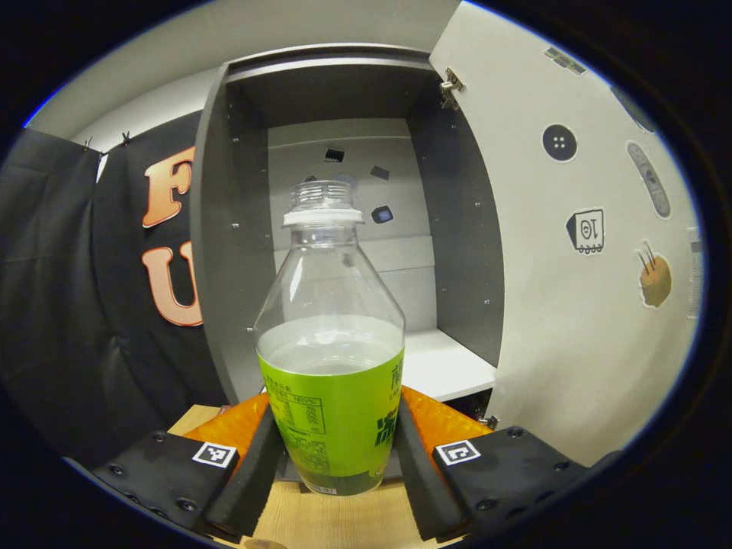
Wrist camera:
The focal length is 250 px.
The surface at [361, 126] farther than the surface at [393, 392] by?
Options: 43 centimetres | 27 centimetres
43 centimetres
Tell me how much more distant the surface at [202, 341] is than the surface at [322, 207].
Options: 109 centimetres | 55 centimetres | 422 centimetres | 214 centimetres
55 centimetres
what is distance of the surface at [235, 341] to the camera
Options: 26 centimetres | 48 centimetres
26 centimetres
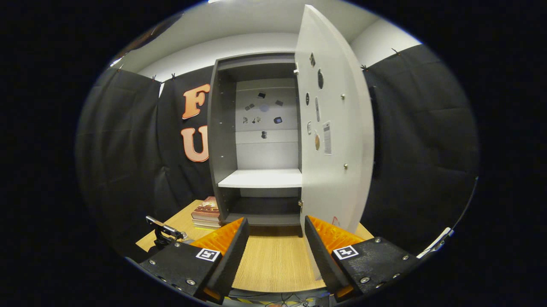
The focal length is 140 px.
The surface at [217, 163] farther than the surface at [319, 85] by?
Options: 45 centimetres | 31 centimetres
31 centimetres
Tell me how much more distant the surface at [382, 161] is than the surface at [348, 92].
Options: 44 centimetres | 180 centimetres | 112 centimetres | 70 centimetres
70 centimetres
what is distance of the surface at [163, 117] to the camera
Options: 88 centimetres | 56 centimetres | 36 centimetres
88 centimetres
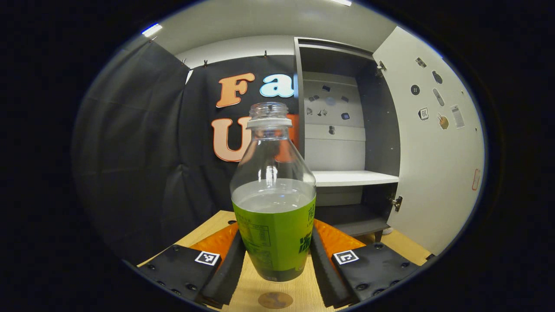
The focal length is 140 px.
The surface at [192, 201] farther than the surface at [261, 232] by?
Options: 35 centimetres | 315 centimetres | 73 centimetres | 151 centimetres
73 centimetres
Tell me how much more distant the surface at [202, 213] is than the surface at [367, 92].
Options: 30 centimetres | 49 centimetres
30 centimetres
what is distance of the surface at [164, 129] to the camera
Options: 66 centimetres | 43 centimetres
66 centimetres
